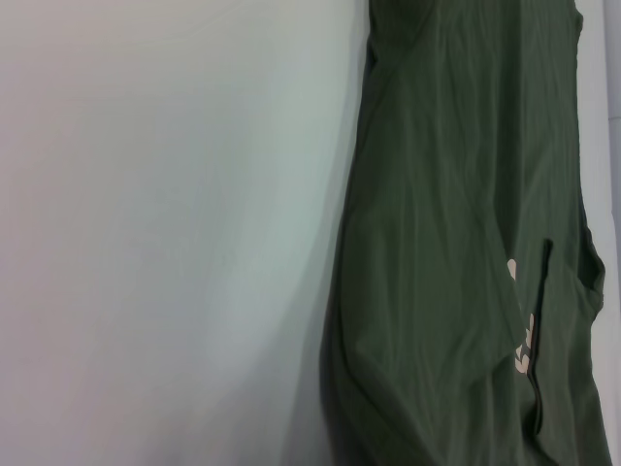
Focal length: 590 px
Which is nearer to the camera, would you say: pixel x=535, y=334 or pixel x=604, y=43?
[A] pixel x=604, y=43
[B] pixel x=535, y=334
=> [B]
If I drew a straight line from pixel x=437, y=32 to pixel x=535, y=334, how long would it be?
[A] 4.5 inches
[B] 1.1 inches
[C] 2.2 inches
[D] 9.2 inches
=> [D]
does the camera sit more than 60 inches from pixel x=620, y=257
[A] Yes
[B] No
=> [B]
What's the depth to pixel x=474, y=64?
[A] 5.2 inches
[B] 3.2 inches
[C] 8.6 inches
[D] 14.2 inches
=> [D]
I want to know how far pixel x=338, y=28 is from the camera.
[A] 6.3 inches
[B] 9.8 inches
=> [B]
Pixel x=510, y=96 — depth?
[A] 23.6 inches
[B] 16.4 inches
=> [B]
